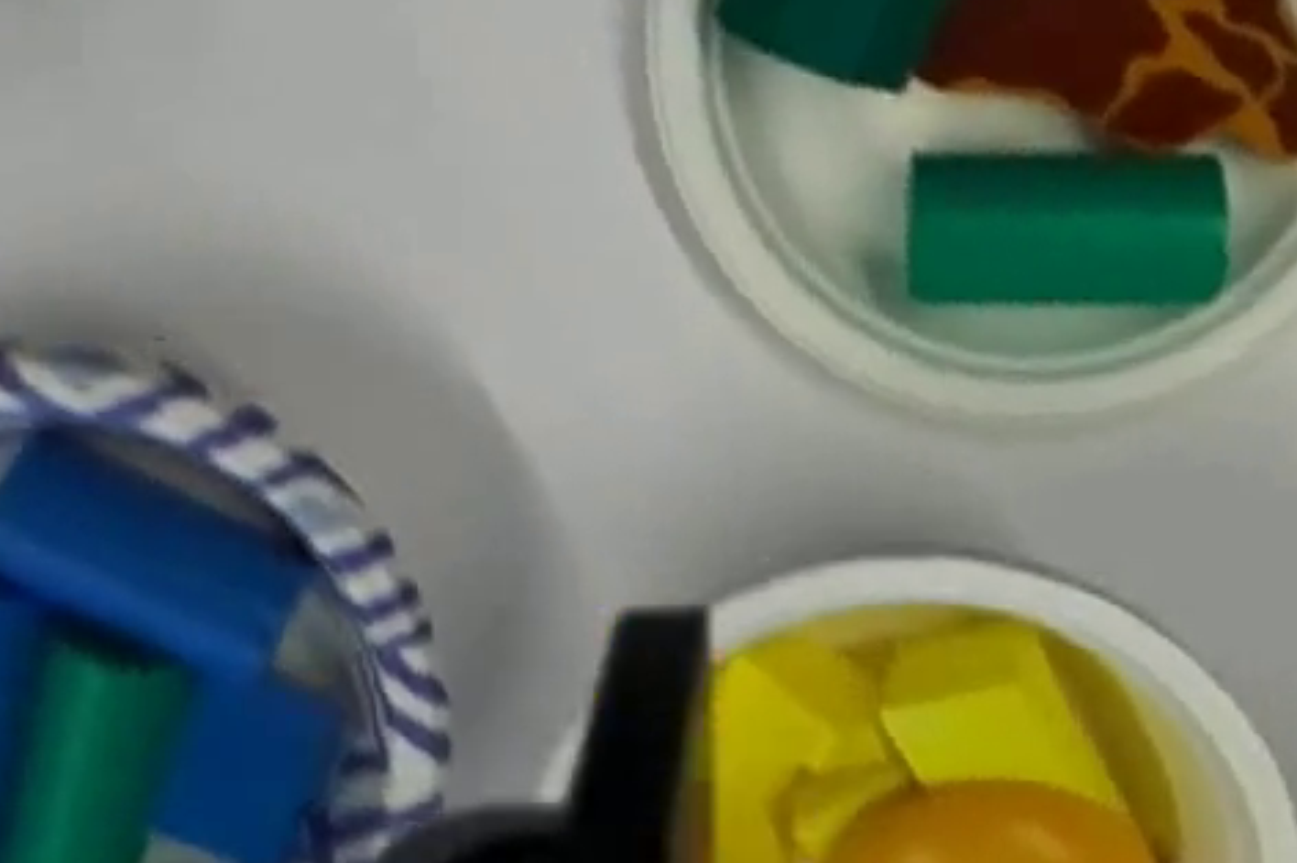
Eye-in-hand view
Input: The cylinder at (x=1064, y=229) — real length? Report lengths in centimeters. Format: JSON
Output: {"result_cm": 6.4}
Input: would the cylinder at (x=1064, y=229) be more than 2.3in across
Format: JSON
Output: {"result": false}
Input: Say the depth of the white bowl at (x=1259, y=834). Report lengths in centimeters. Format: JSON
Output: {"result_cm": 39.3}
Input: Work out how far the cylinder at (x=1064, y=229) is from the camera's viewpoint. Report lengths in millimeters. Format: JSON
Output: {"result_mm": 393}
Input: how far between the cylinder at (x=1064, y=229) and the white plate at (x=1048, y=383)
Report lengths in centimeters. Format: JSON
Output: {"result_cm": 3.7}
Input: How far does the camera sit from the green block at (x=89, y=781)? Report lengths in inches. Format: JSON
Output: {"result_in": 15.9}
